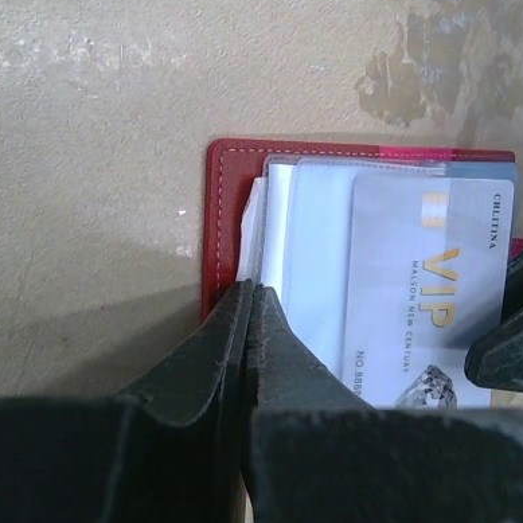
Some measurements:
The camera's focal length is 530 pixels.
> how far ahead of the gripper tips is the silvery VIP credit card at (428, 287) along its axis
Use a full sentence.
Looking down the gripper's axis, the fingertips are behind the silvery VIP credit card at (428, 287) by 10 millimeters.
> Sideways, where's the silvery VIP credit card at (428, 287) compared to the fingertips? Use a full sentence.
To be in line with the silvery VIP credit card at (428, 287), the fingertips should slide 54 millimeters right.
